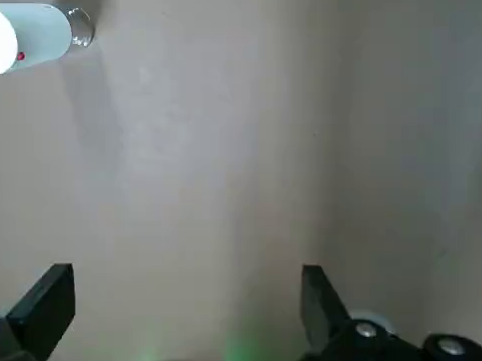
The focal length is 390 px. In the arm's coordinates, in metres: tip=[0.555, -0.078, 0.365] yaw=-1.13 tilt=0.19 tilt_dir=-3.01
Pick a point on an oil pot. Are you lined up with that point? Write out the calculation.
Oil pot: at (15, 37)
Spot straight below the gripper: (226, 96)
Error right in the picture: about -0.171 m
Error up in the picture: about 0.084 m
Picture right, in the arm's axes = (cos(yaw), sin(yaw)) = (cos(-1.13), sin(-1.13)) = (0.427, -0.904)
Picture up, in the arm's axes = (-sin(yaw), cos(yaw)) = (0.904, 0.427)
Move = error right * picture right + error up * picture up = -0.171 * (0.427, -0.904) + 0.084 * (0.904, 0.427) = (0.003, 0.190) m
Target = tip + move = (0.555, -0.078) + (0.003, 0.190) = (0.558, 0.112) m
Distance to move = sqrt(0.003^2 + 0.190^2) = 0.190 m
Lined up (within 0.02 m)? 0.190 >= 0.02, so no
